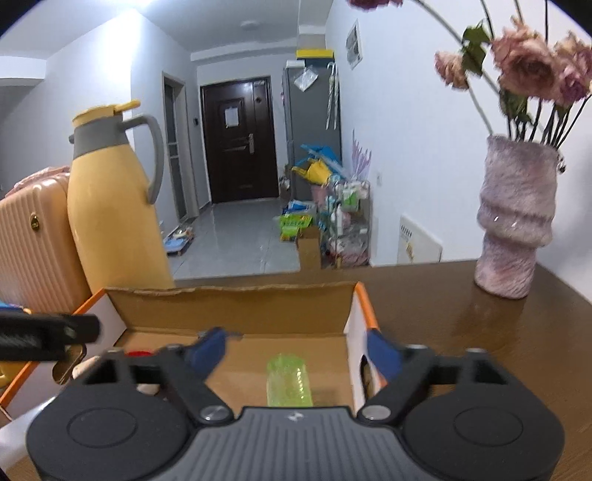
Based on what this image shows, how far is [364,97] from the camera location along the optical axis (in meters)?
1.632

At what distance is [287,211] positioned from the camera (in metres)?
2.786

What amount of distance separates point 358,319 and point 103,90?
3.063 metres

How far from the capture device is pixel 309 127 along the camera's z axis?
2.544 meters

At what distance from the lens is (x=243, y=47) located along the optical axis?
3.211 meters

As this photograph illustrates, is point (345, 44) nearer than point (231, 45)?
Yes

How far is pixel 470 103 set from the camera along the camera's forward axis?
611 mm

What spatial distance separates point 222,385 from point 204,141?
15.149 feet

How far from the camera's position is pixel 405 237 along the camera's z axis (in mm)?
1264

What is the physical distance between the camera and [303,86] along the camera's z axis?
7.683ft

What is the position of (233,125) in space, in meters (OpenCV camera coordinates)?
(-1.029, -2.286, 3.954)

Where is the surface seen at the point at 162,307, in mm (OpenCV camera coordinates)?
(-165, 49, 309)

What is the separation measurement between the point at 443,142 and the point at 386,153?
2.097 ft

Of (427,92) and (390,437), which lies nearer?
(390,437)

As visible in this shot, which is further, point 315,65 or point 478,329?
point 315,65

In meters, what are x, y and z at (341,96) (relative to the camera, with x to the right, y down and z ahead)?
(0.434, -1.659, 2.291)

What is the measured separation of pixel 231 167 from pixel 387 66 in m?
3.509

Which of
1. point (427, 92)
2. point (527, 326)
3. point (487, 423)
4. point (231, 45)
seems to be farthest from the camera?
point (231, 45)

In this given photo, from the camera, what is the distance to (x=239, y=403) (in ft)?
0.763

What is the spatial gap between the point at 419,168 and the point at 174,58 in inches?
143.11

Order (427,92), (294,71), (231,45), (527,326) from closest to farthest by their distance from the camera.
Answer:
(527,326), (427,92), (294,71), (231,45)

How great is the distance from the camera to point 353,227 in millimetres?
1940

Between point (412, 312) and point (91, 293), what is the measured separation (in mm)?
493
